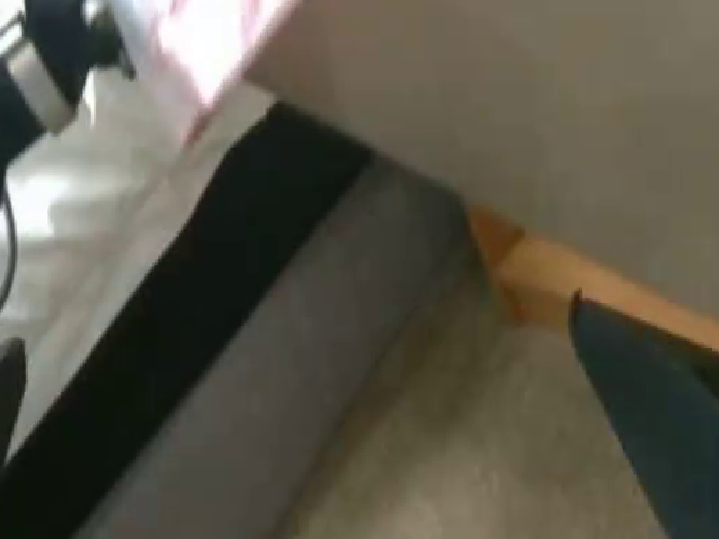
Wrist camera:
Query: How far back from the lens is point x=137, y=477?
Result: approx. 59.3 centimeters
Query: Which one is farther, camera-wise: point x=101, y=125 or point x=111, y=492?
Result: point x=111, y=492
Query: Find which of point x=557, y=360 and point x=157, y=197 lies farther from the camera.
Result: point x=557, y=360
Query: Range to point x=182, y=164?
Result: approx. 55.8 centimeters
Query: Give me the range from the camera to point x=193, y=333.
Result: approx. 60.5 centimeters
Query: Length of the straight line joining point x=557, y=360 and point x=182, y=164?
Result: approx. 40.6 centimeters
